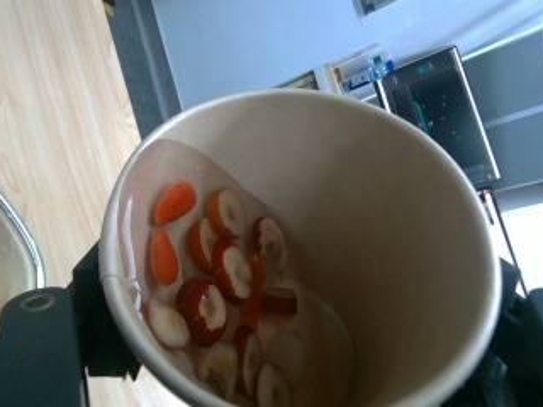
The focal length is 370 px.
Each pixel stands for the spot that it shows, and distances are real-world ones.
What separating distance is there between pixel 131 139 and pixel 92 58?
0.349 ft

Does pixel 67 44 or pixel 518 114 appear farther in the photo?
pixel 518 114

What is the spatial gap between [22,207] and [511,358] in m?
0.346

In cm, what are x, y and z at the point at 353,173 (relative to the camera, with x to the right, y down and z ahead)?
(2.3, -0.8, 10.6)

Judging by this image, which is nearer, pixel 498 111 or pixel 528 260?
pixel 498 111

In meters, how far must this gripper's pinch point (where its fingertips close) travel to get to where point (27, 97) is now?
0.339

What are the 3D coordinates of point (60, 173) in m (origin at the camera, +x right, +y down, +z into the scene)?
(-0.207, -0.029, 0.345)

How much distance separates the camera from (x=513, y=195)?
2.291m

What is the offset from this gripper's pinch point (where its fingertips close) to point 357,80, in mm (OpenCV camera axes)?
(363, -535, 1497)

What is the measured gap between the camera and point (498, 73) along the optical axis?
211.0 centimetres

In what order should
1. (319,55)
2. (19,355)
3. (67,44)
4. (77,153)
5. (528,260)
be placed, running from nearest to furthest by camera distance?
(19,355), (77,153), (67,44), (319,55), (528,260)

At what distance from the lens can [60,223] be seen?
0.330m

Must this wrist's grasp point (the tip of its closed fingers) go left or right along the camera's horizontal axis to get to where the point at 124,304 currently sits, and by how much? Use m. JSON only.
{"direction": "left", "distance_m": 0.026}

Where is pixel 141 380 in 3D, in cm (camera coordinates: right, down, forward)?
(-13.3, 18.2, 36.7)

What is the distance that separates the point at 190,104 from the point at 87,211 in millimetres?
1335

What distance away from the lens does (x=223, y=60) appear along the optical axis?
1.534 metres

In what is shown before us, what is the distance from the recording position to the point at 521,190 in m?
2.276

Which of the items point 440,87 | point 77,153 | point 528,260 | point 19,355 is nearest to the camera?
point 19,355

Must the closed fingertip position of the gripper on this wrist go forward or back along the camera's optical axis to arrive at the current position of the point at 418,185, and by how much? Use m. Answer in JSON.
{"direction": "back", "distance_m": 0.022}

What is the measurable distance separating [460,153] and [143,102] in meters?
1.475

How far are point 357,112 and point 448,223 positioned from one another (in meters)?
0.034

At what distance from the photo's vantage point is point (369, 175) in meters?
0.102

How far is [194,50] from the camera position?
157.7 centimetres

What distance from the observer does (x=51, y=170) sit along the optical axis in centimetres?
33.7

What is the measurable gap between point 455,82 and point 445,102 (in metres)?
0.098

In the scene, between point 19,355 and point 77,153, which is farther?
point 77,153

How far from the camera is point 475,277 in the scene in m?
0.074
